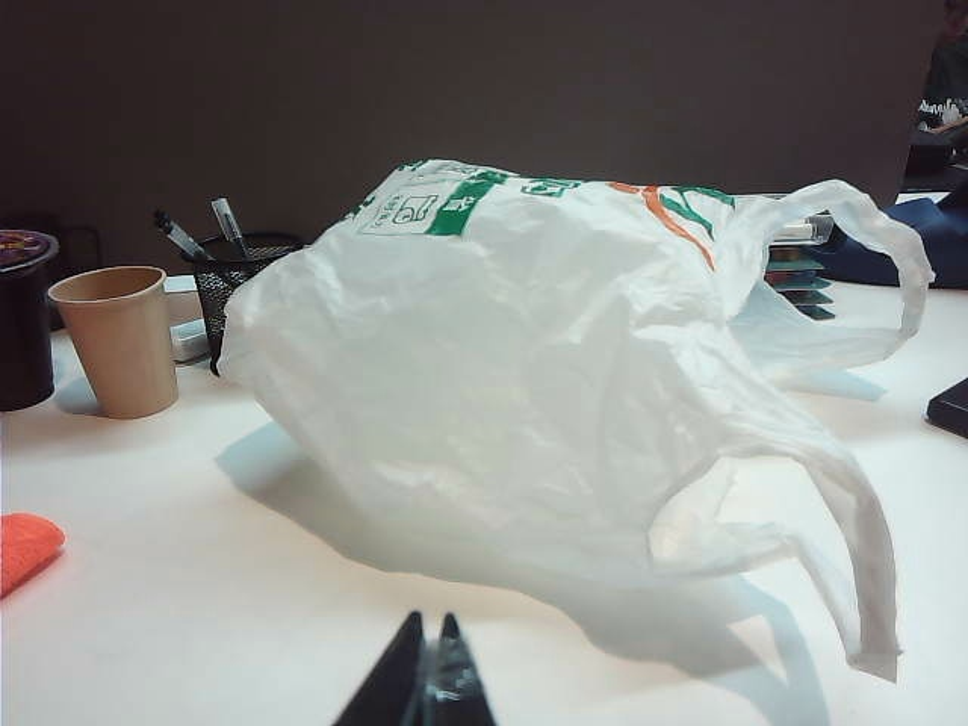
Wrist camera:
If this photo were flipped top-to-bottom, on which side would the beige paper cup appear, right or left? left
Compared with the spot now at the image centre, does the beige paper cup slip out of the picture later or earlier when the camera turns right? earlier
